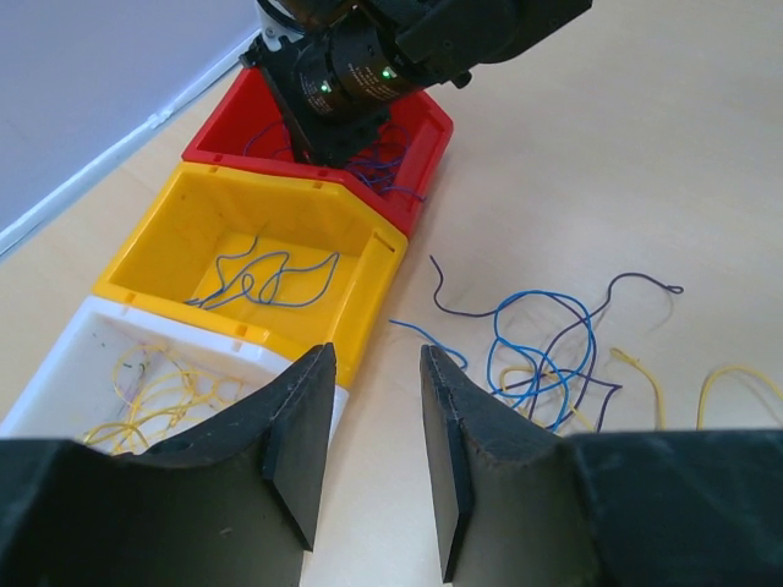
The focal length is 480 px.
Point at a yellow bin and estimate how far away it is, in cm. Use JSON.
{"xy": [319, 257], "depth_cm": 38.7}
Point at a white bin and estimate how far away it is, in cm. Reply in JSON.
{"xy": [69, 398], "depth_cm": 30.7}
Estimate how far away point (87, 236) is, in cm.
45.5
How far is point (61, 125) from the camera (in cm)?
46.6
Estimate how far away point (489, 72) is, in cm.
46.3
